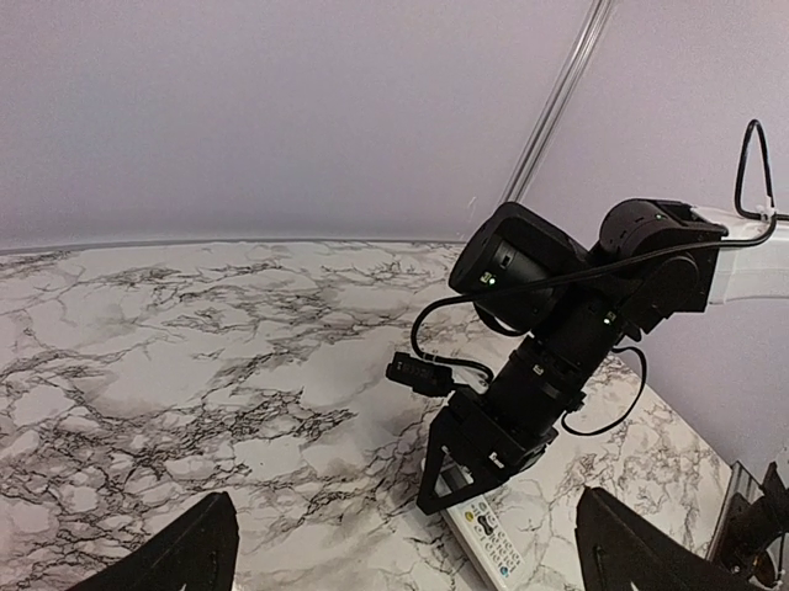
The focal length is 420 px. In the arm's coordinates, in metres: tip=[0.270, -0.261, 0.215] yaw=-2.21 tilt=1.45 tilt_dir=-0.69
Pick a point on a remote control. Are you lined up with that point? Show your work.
Remote control: pixel (496, 533)
Spot straight below the gripper: below the image
Offset right in the image ≈ 0.148 m
Offset up in the image ≈ 0.105 m
Image right, in the arm's axes = (cos(yaw), sin(yaw)) = (cos(-2.21), sin(-2.21)) = (-0.597, -0.803)
Image up, in the arm's axes = (-sin(yaw), cos(yaw)) = (0.803, -0.597)
Move = offset right × image right + offset up × image up = 0.148 × (-0.597, -0.803) + 0.105 × (0.803, -0.597) = (-0.004, -0.182) m
Target = tip + move = (0.270, -0.261) + (-0.004, -0.182) = (0.266, -0.443) m
Distance to move = √((-0.004)² + (-0.182)²) = 0.182 m
Lined up (within 0.02 m)? 0.182 ≥ 0.02, so no
